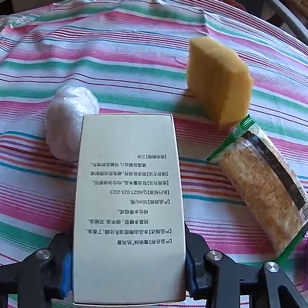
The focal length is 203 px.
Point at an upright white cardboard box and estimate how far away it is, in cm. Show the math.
Location: (129, 205)
Edge pixels: (74, 209), (183, 209)
Span in pixels = 183 − 74 = 109 px
Real span ≈ 5.1 cm
Distance = focal length × real span / span in pixels = 203 × 5.1 / 109 = 9.5 cm
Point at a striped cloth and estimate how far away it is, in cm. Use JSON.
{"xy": [294, 97], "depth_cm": 19.0}
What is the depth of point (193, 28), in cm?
23.4
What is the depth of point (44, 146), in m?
0.162
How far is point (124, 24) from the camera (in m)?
0.239
